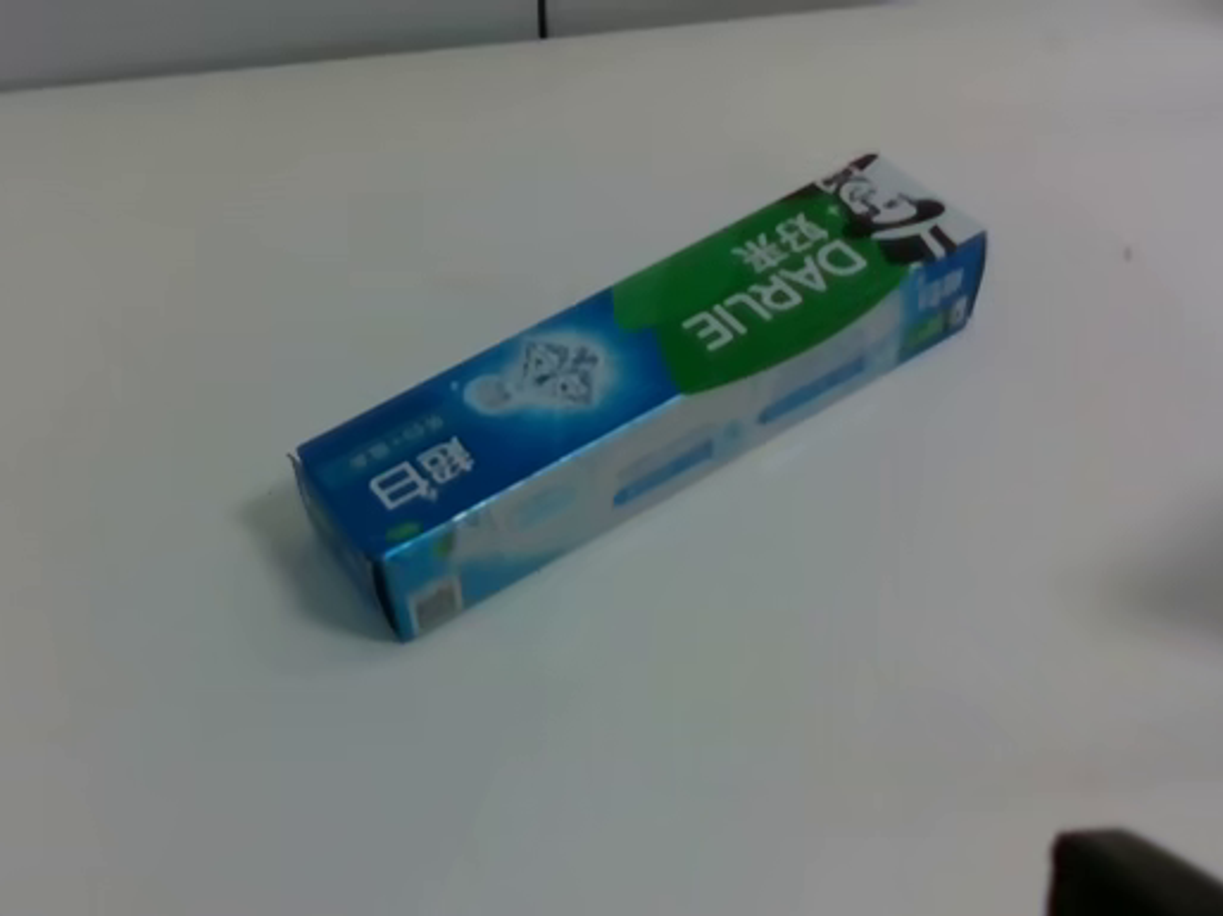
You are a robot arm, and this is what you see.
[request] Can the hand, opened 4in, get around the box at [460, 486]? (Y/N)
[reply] Y
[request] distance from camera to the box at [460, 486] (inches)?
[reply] approx. 16.7in
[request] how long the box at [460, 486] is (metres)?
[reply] approx. 0.238m
